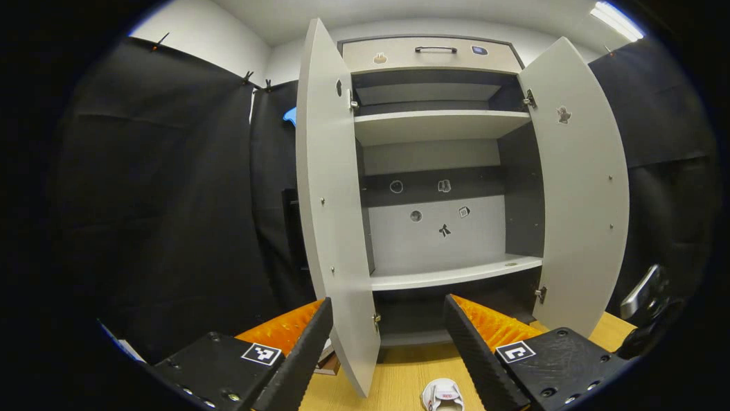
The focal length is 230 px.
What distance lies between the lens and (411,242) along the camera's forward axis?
709 mm

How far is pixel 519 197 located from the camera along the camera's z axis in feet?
1.79

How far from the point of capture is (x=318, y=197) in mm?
255

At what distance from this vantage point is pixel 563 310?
11.38 inches

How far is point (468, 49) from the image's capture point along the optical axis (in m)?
0.41

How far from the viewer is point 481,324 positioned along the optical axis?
0.315 feet

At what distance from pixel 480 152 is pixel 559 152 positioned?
345 mm

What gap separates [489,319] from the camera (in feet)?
0.32

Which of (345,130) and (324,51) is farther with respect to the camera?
(345,130)

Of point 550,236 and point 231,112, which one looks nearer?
point 550,236

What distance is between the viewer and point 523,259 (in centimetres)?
46.9

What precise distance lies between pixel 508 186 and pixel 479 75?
41.2cm

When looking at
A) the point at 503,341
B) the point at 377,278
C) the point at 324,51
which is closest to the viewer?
the point at 503,341

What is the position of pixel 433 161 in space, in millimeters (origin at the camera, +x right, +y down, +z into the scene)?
(225, -167, 691)

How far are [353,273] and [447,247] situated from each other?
0.45m

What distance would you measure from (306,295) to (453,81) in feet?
3.79

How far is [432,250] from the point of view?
0.70 m

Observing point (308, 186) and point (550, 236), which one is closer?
point (308, 186)

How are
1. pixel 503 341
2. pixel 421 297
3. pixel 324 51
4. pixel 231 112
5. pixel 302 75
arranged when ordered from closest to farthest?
1. pixel 503 341
2. pixel 302 75
3. pixel 324 51
4. pixel 421 297
5. pixel 231 112

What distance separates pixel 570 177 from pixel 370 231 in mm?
604

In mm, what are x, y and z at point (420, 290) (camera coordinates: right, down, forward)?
(180, 329, 679)

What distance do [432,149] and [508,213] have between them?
362 mm

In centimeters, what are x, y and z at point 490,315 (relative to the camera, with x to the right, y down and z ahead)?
(7.1, 7.5, 10.0)
